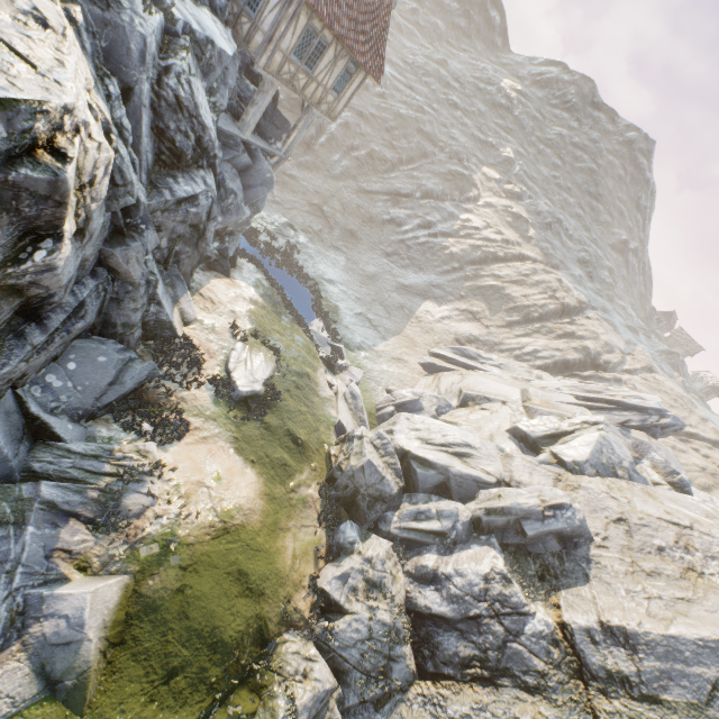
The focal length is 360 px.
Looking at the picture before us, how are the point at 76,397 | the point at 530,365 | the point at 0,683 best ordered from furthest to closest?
1. the point at 530,365
2. the point at 76,397
3. the point at 0,683

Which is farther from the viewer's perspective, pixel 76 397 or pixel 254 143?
pixel 254 143

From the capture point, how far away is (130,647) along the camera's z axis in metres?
7.38

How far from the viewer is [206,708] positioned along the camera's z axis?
7918mm

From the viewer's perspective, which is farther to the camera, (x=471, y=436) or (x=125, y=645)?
(x=471, y=436)

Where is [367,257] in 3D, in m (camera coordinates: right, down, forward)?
(0.83, -10.06, 35.56)

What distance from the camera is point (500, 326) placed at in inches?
1496

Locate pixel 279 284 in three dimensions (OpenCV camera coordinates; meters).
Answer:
(-5.65, -5.25, 25.27)

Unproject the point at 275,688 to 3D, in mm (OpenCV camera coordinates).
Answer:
(-2093, 8219, 8992)

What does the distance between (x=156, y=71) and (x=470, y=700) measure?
1970 cm

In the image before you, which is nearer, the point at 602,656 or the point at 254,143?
the point at 602,656

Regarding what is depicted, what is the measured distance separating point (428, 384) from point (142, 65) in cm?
2320

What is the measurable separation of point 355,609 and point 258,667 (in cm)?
348

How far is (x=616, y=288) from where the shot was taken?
230 feet

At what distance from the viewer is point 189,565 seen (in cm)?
877

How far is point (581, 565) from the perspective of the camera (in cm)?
1336

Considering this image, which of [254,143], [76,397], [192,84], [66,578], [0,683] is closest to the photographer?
[0,683]

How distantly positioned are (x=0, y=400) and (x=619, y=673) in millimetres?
17039

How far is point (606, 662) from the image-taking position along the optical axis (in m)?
10.6

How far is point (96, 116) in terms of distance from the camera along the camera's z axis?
5.66 metres

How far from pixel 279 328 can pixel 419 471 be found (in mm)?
10659

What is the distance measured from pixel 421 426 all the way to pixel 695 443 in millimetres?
34475

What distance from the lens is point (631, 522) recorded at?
1476 centimetres
